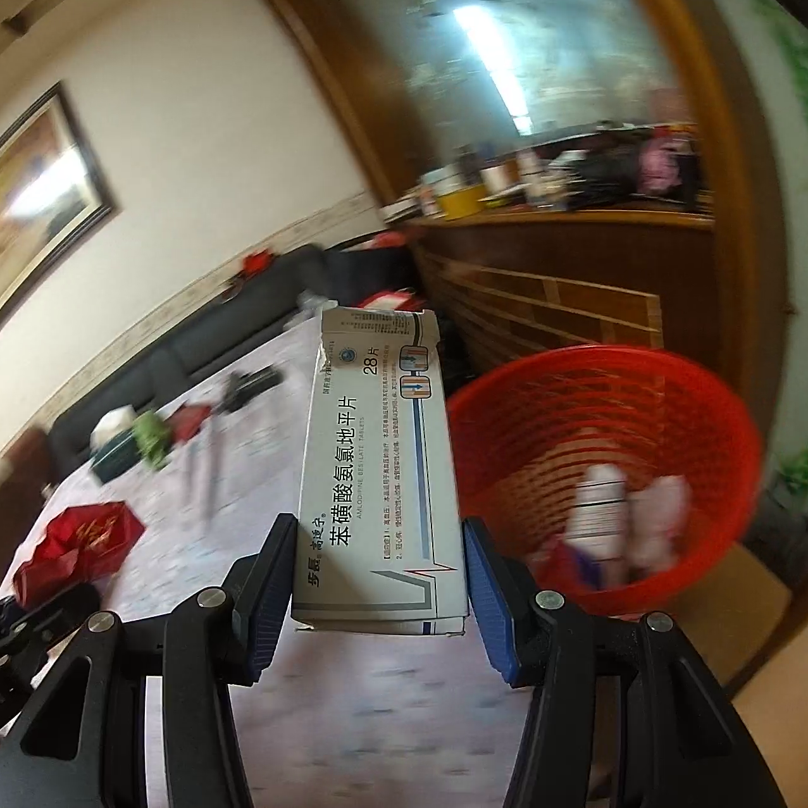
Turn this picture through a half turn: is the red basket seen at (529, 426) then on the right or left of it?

Left.

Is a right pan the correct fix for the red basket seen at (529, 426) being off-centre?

Yes.

